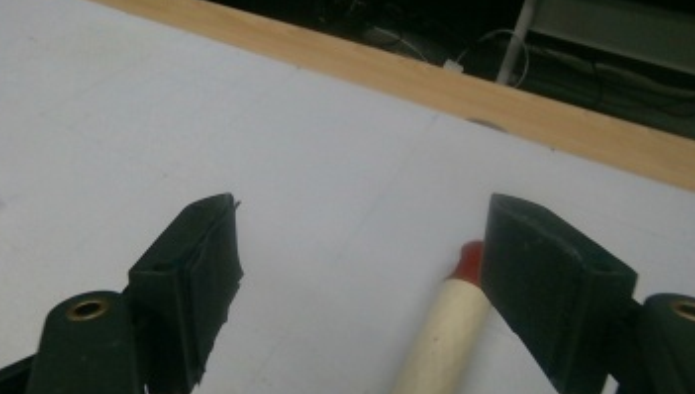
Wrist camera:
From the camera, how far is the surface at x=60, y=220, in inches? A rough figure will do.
About 9 inches.
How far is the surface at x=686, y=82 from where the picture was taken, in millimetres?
About 1605 millimetres.
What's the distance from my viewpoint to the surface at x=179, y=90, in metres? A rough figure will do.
About 0.32 metres.
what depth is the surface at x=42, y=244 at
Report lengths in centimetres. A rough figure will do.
About 21 centimetres.
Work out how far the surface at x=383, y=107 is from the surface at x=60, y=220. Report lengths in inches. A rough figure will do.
About 9 inches.
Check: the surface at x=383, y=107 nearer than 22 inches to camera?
Yep.
